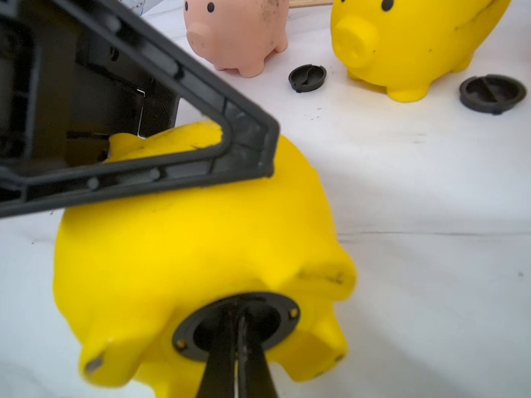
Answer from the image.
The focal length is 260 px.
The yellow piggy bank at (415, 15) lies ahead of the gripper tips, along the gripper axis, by 11.6 cm.
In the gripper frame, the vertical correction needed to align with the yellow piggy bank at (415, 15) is 10.3 cm up.
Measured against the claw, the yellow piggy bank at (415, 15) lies right.
